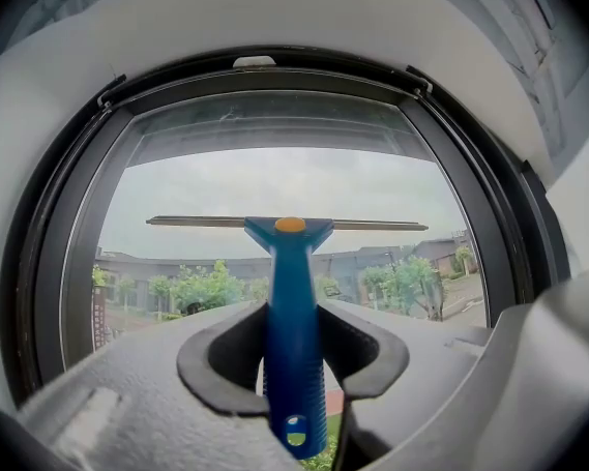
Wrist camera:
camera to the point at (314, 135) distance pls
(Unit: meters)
0.258 m
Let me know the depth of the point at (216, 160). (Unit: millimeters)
229 mm
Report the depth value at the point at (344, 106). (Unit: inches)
11.5 in
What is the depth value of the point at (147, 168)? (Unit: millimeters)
212 mm
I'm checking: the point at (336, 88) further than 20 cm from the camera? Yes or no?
yes
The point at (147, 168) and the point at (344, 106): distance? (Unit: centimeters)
44.5 cm
